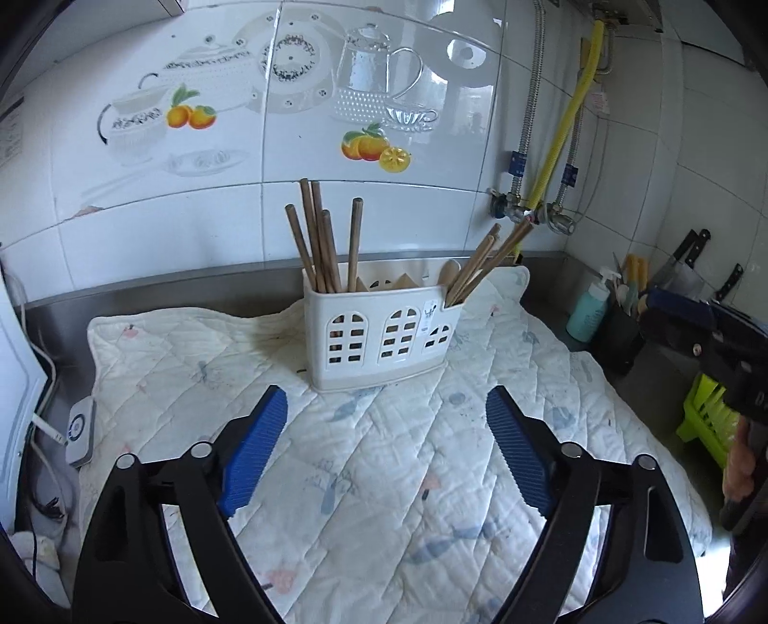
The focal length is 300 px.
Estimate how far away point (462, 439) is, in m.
0.312
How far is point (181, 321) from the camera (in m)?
0.330
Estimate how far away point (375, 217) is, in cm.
41.0
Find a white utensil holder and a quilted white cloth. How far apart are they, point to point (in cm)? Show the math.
White utensil holder: pixel (379, 336), depth ≈ 32.7 cm
Quilted white cloth: pixel (388, 508), depth ≈ 23.6 cm
Gap in the image plane ≈ 15.9 cm
Depth gap = 32.7 − 23.6 = 9.1 cm
Straight-line distance = √(gap in the image plane² + depth gap²) = √(15.9² + 9.1²) = 18.3 cm
